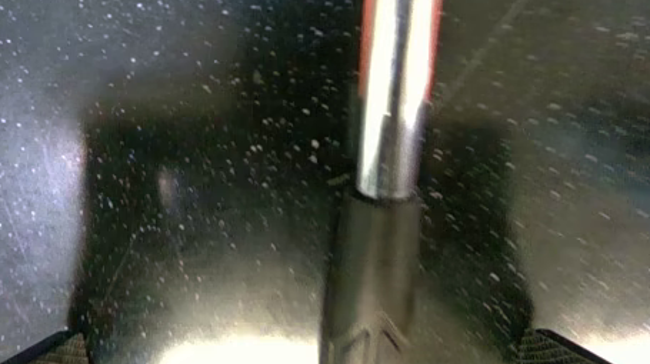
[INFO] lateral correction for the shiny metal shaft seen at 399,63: 0.6 inches right
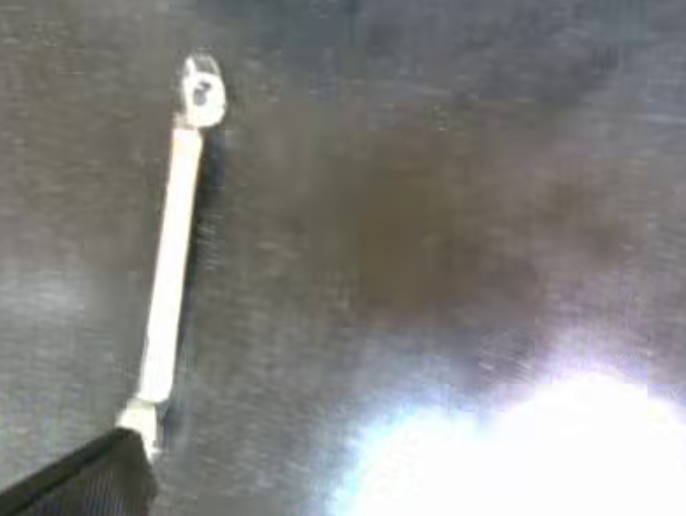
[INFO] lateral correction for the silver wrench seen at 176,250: 4.8 inches left
